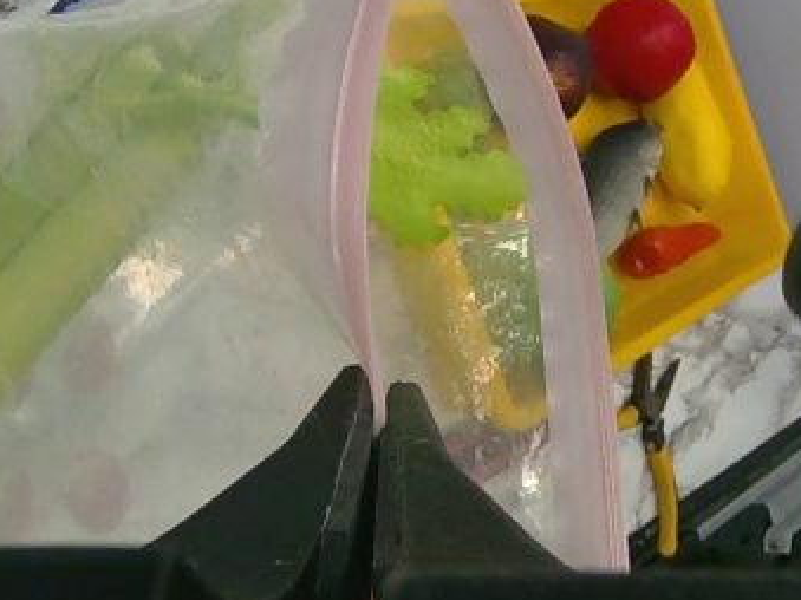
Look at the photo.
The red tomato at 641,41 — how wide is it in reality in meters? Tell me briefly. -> It measures about 0.075 m.
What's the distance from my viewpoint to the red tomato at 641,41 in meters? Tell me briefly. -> It's 0.655 m away.
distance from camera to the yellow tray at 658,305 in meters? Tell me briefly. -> 0.666 m, roughly.
